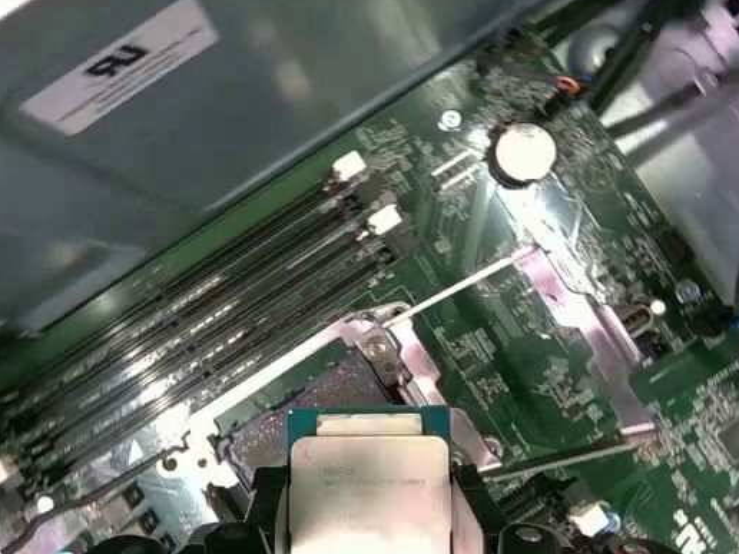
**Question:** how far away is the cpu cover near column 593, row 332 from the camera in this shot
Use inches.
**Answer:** 6.1 inches

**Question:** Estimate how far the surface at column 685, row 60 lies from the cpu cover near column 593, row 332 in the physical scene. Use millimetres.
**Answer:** 132 millimetres

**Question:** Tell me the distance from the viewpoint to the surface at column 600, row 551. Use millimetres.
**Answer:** 111 millimetres

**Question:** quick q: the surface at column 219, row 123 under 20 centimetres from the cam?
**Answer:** yes

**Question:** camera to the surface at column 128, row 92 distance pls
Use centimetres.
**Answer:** 9.2 centimetres

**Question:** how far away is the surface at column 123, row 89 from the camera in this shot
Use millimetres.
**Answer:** 91 millimetres

